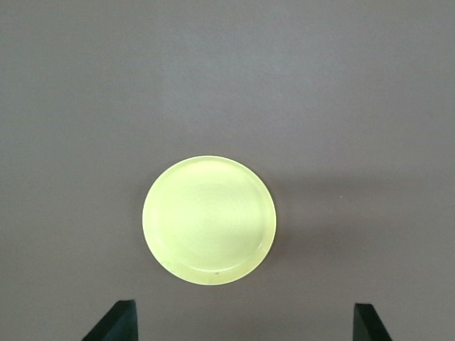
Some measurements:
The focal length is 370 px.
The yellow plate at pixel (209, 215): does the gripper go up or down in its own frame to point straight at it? down
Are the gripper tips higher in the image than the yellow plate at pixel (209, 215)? no
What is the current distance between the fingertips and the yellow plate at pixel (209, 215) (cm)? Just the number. 37.2
